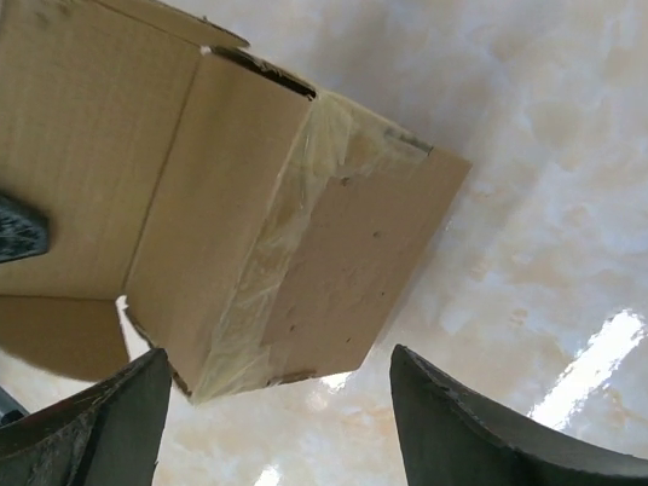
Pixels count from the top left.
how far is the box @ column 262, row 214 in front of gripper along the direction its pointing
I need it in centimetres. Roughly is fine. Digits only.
3
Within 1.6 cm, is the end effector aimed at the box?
Nope.
